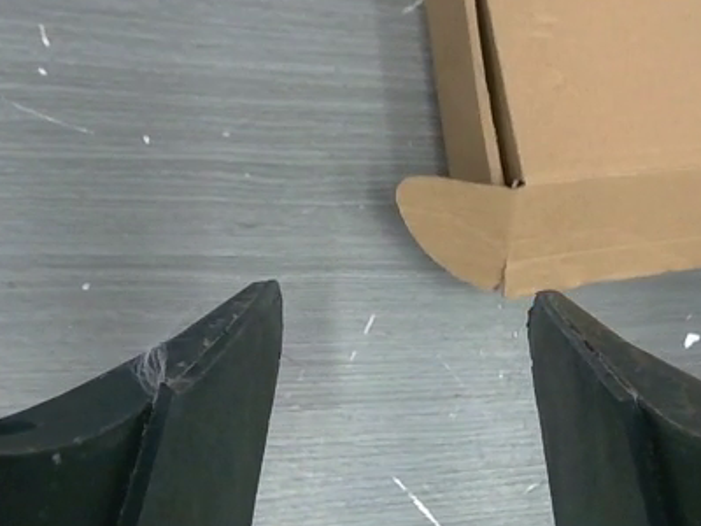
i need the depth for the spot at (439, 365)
approx. 13.6 in
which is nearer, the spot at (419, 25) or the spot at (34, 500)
the spot at (34, 500)
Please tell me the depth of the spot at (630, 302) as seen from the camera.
approx. 14.4 in
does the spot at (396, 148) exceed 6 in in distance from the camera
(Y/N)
Y
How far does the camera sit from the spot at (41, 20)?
approx. 12.8 in
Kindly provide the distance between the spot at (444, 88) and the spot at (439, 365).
approx. 5.5 in
